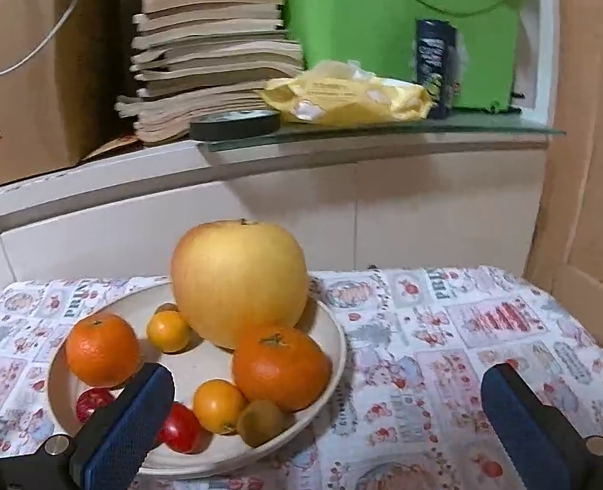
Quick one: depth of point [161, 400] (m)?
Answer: 0.098 m
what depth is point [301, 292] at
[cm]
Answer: 23.4 cm
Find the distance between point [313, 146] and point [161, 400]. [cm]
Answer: 35.0 cm
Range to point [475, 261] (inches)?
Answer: 23.9 in
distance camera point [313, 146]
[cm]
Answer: 40.7 cm
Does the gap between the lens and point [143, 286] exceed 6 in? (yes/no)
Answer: yes
